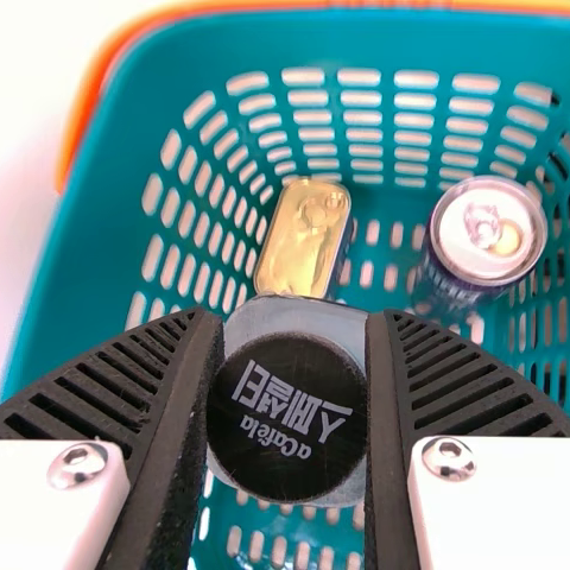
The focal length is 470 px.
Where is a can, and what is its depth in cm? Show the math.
Position in the image: (304, 252)
Endpoints: (270, 229), (344, 254)
Span in the image = √((344 − 270)² + (254 − 229)²) = 78 px
Real span ≈ 6.0 cm
Distance = focal length × real span / span in the image = 470 × 6.0 / 78 = 36.2 cm
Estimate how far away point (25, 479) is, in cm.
6.2
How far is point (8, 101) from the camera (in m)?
0.392
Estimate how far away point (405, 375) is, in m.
0.095
